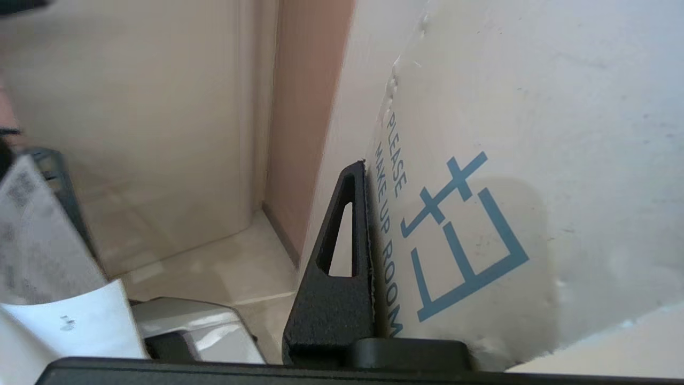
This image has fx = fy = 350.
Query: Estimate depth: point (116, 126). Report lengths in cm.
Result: 68.1cm
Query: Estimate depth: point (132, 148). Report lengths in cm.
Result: 73.1cm
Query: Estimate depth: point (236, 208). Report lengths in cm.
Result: 105.9cm
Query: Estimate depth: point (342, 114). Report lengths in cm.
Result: 51.9cm
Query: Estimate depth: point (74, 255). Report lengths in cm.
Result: 33.7cm
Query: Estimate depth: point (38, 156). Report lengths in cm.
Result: 53.4cm
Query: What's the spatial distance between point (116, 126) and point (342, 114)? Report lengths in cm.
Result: 47.6cm
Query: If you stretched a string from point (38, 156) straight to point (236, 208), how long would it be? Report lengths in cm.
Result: 55.6cm
